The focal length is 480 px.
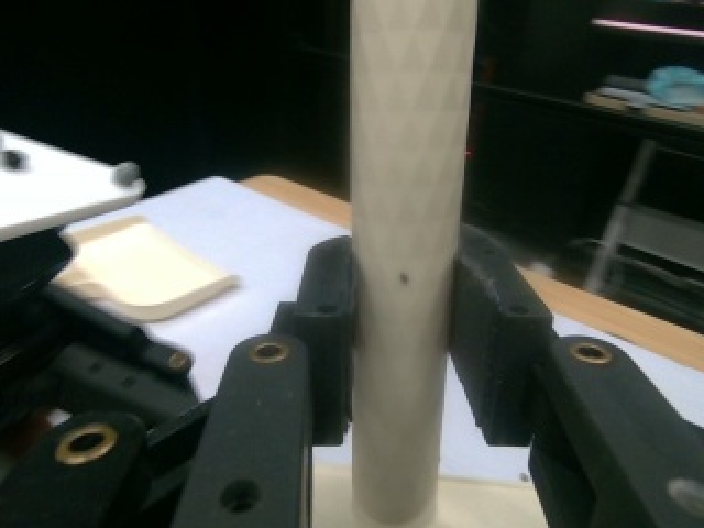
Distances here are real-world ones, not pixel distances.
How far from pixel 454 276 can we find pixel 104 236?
512 mm

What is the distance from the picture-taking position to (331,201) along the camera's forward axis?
0.67 m

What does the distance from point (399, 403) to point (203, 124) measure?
1436mm

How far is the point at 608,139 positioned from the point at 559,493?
1754 millimetres

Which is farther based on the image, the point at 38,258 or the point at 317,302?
the point at 38,258

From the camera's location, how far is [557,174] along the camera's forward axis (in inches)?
67.94

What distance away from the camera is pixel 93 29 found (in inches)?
42.60

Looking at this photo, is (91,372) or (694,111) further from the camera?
(694,111)

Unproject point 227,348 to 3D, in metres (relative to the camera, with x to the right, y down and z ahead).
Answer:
(-0.099, 0.068, 0.386)

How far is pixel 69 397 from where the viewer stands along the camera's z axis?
0.480 ft

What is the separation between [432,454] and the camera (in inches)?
4.24

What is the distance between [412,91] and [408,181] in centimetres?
1.5

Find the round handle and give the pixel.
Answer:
(408, 221)

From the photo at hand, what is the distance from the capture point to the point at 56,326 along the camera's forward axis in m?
0.15

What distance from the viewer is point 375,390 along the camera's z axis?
0.10 metres

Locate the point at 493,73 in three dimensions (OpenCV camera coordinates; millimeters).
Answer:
(430, -576, 1432)

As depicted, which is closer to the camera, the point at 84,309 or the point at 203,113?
the point at 84,309

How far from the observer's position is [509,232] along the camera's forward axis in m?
1.95
